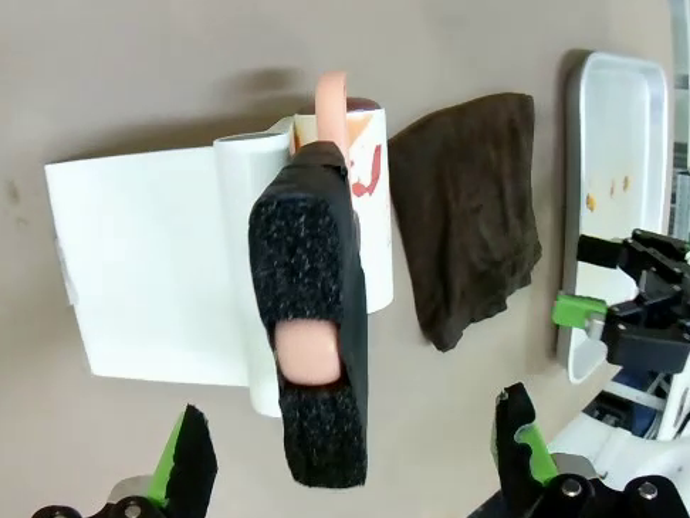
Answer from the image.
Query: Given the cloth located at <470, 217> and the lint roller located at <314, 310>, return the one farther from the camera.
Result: The cloth
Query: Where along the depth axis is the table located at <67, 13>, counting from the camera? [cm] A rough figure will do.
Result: 18 cm
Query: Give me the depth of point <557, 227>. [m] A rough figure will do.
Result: 0.48 m
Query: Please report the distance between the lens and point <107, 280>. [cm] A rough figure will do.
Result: 20 cm
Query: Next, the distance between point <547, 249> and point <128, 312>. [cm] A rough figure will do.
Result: 40 cm
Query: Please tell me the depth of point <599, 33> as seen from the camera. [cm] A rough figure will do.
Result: 48 cm
